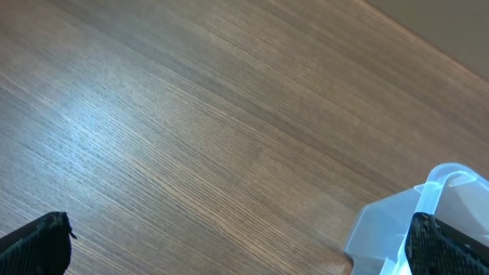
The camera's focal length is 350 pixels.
**Question:** If I'm looking through this camera, how far away is the container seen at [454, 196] (centimetres)? A rough figure will do.
**Answer:** 31 cm

**Question:** Does the end effector need a leftward or rightward shift to align with the container?
**Answer:** right

